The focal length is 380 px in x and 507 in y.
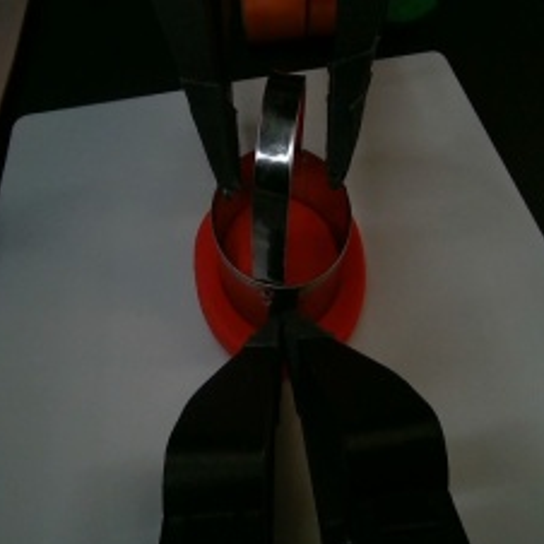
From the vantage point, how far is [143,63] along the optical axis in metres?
0.253

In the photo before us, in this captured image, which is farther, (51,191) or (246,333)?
(51,191)

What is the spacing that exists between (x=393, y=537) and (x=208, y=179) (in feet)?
0.546

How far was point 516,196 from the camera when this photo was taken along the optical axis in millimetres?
200

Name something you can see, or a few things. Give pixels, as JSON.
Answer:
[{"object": "wire handle", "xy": [275, 140]}]

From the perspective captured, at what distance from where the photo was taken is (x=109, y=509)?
13.6 cm

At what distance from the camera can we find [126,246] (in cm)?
18.6

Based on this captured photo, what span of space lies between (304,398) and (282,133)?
0.063 metres

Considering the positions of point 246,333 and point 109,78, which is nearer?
point 246,333

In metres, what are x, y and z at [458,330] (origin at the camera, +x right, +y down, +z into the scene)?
(0.083, 0.020, 0.165)

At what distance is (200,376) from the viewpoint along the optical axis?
15.7 centimetres

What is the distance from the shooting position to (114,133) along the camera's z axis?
0.221m

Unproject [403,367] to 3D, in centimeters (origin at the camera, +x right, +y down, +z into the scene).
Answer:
(5.6, 3.0, 15.8)

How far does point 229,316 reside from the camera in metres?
0.147

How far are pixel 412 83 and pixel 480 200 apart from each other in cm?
7.9

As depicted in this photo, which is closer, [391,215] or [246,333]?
[246,333]

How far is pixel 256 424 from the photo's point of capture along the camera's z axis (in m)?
0.077

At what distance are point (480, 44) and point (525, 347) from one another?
18.0 cm
